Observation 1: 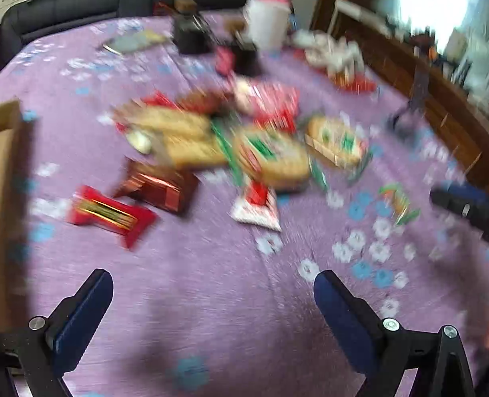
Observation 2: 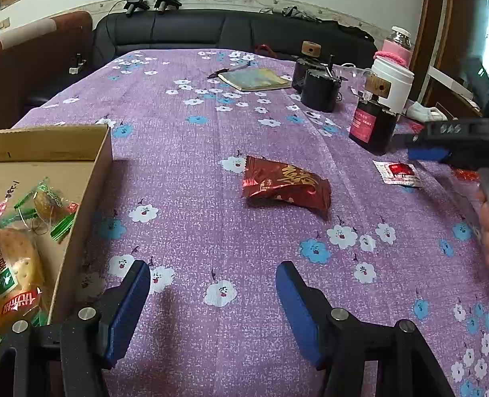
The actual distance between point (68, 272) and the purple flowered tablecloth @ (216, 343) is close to 89 mm.
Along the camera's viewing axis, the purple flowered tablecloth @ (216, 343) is 115 mm out.
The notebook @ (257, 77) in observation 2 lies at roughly 401 mm from the camera.
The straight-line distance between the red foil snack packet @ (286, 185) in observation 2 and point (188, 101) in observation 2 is 205 mm.
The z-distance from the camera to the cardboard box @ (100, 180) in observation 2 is 168 mm.
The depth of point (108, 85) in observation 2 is 336 mm.
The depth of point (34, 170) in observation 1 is 180 mm.
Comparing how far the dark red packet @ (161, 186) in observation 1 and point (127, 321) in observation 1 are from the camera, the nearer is point (127, 321) in observation 1.
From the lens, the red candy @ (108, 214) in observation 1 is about 163 mm away.
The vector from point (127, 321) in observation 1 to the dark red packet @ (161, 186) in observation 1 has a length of 100 mm.
